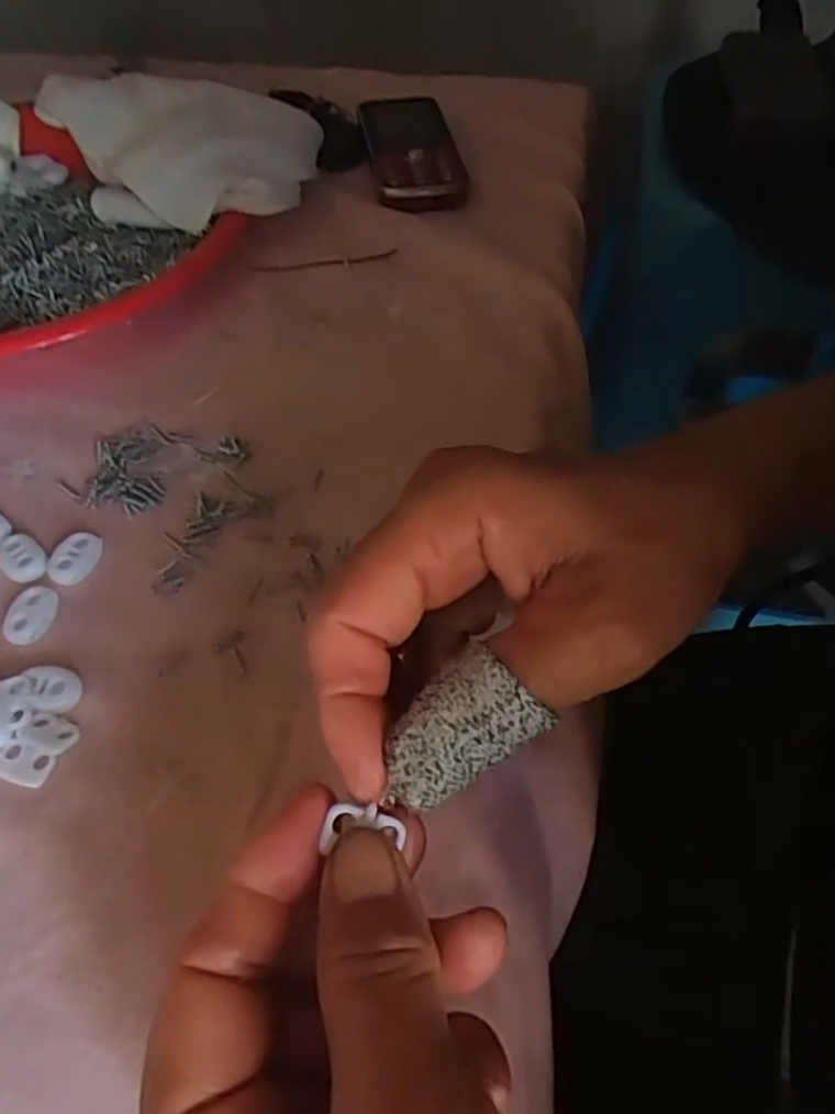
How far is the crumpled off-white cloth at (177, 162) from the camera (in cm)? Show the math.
Endpoints: (35, 110), (321, 140)
True size ≈ 15.0 cm
Apparent size = √((321 - 35)² + (140 - 110)²) = 288 px
Focal length ≈ 770 px
Distance from the camera = focal length × true size / apparent size = 770 × 15.0 / 288 = 40.1 cm
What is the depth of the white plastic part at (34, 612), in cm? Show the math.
Endpoints: (30, 587), (29, 644)
True size ≈ 2.0 cm
Apparent size = √((30 - 29)² + (644 - 587)²) = 57 px
Distance from the camera = focal length × true size / apparent size = 770 × 2.0 / 57 = 27.0 cm
